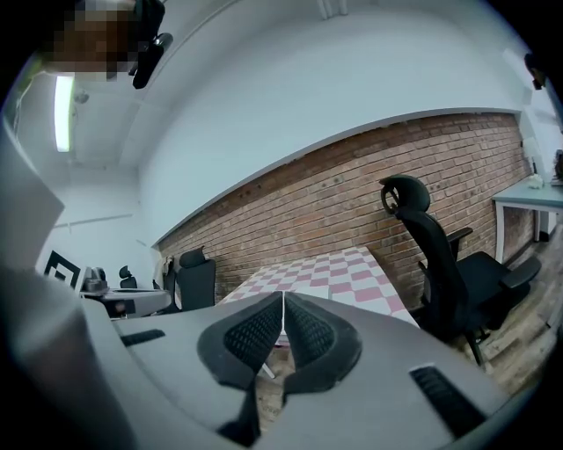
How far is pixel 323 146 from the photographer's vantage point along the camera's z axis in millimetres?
734

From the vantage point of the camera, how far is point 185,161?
1126 mm

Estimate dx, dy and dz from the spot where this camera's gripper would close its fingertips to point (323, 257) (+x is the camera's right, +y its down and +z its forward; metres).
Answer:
(0.269, 0.152, 0.720)

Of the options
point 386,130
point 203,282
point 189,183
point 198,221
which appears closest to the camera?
point 386,130

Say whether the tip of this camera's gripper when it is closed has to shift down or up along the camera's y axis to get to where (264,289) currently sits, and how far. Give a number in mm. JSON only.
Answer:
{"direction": "down", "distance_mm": 283}

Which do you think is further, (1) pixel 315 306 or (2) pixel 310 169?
(2) pixel 310 169

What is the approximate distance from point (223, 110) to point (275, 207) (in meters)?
0.985

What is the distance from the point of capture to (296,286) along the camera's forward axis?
59.3cm

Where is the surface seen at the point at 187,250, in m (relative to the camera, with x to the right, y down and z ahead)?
(-1.246, 0.313, 1.526)

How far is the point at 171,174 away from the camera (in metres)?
1.252

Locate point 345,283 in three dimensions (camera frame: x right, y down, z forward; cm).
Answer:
(24.6, 22.5, 47.3)

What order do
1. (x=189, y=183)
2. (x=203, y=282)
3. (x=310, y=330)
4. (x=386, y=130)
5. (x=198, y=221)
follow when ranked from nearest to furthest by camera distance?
(x=310, y=330)
(x=386, y=130)
(x=203, y=282)
(x=189, y=183)
(x=198, y=221)

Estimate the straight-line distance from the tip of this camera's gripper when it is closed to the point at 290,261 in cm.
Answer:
91.0

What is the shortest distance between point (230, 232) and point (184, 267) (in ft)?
2.047

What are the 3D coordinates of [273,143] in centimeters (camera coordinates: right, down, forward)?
(-6.1, -53.1, 77.5)

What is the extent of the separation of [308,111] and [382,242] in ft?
3.094

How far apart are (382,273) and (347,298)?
181 mm

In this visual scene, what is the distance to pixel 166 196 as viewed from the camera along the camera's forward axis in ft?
4.449

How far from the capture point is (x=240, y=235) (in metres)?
1.137

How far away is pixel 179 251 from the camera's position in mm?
1631

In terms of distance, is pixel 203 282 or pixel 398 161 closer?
pixel 398 161

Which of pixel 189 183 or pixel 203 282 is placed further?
pixel 189 183

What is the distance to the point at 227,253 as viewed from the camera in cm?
123.2

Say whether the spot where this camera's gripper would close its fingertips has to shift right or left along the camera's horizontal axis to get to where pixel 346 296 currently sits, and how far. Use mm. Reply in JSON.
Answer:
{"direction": "right", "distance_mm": 222}

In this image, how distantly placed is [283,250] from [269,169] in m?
0.594

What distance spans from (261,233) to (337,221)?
573 mm

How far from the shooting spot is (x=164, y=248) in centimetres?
187.7
